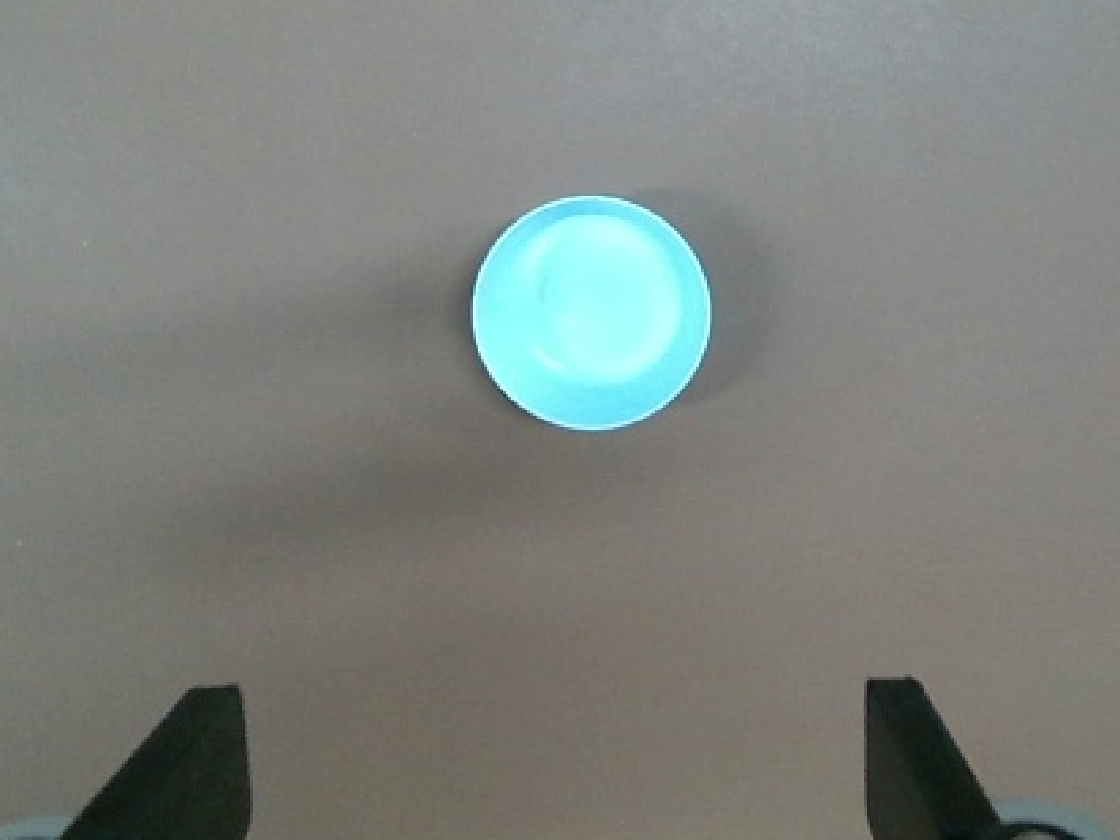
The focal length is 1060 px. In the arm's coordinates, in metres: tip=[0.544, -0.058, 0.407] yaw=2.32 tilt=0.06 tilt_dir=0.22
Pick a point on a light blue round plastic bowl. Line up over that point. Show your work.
Light blue round plastic bowl: pixel (593, 297)
Where the gripper would land: (623, 297)
Gap right in the image ≈ -0.016 m
Gap up in the image ≈ -0.001 m
Image right, in the arm's axes = (cos(yaw), sin(yaw)) = (cos(2.32), sin(2.32)) = (-0.681, 0.732)
Image up, in the arm's axes = (-sin(yaw), cos(yaw)) = (-0.732, -0.681)
Move = gap right × image right + gap up × image up = -0.016 × (-0.681, 0.732) + (-0.001) × (-0.732, -0.681) = (0.012, -0.011) m
Target = tip + move = (0.544, -0.058) + (0.012, -0.011) = (0.556, -0.069) m
Distance to move = √(0.012² + (-0.011)²) = 0.016 m
Lined up before moving (within 0.02 m)? 0.016 < 0.02, so yes
